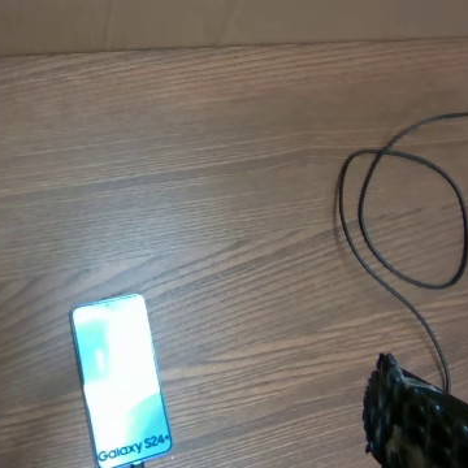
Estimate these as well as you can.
<question>What's the spacing between the jaw tips and the phone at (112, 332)?</question>
<answer>13.6 inches.</answer>
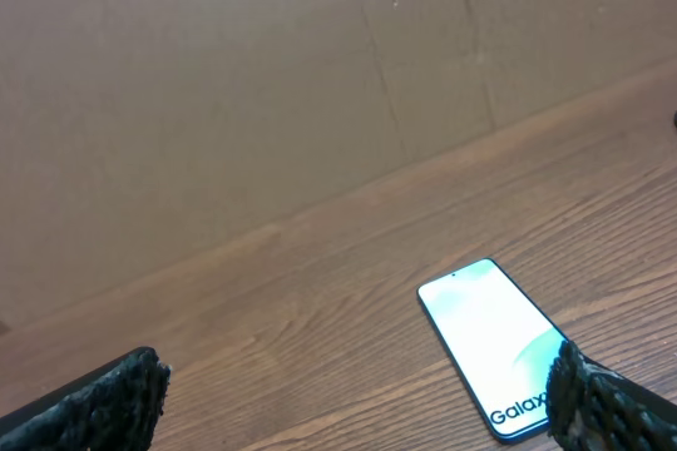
<question>What's the spacing between the jaw tips and the phone?</question>
<answer>9.0 inches.</answer>
